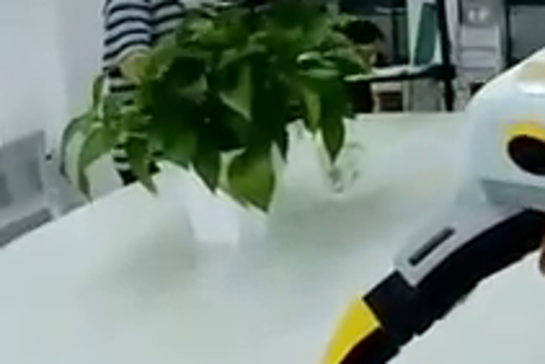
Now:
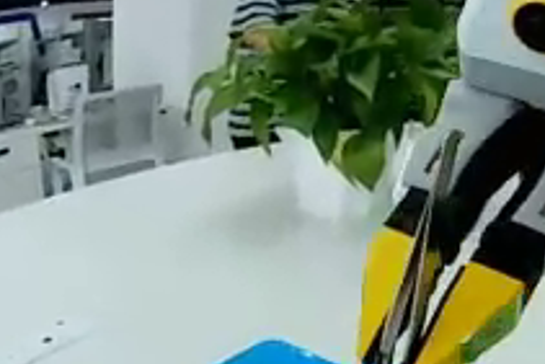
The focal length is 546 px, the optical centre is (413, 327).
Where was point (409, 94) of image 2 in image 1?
[289, 102]
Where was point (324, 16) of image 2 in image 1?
[187, 34]
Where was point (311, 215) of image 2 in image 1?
[209, 245]
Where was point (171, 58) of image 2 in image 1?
[50, 99]
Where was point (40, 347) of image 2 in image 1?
out of view
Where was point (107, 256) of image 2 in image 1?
[9, 339]
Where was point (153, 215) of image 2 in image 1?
[49, 279]
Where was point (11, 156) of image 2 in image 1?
out of view
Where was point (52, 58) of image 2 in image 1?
out of view
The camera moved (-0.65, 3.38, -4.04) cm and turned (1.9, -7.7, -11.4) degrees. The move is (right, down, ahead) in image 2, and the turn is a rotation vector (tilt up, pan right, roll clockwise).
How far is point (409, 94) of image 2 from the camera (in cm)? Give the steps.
In image 1: (289, 102)
Lens distortion: too large to triangulate
Depth: about 64.1 cm
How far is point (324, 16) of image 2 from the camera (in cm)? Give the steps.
In image 1: (187, 34)
Lens distortion: too large to triangulate
Depth: about 67.4 cm
